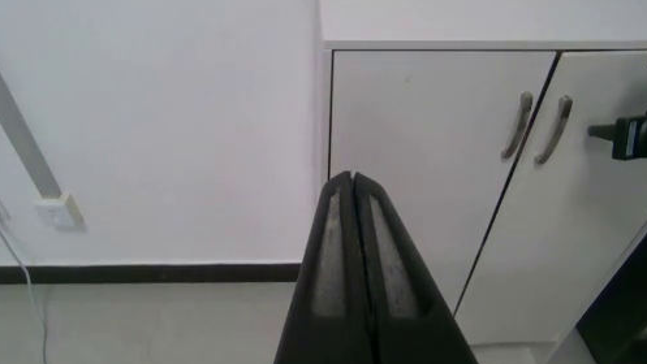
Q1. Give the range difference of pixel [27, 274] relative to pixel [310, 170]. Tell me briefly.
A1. Pixel [27, 274] is 0.137 meters farther back.

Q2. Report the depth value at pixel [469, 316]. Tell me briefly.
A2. Pixel [469, 316] sits about 0.768 meters away.

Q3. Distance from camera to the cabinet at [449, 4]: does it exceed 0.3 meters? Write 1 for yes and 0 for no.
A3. 1

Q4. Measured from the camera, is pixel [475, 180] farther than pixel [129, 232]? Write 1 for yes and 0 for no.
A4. 0

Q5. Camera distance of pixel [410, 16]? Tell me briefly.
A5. 0.475 meters, roughly.

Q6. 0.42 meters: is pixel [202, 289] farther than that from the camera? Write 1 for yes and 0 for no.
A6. 1

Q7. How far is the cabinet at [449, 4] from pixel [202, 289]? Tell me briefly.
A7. Estimated: 0.848 meters.

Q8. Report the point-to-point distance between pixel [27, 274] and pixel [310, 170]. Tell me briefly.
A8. Around 0.736 meters.

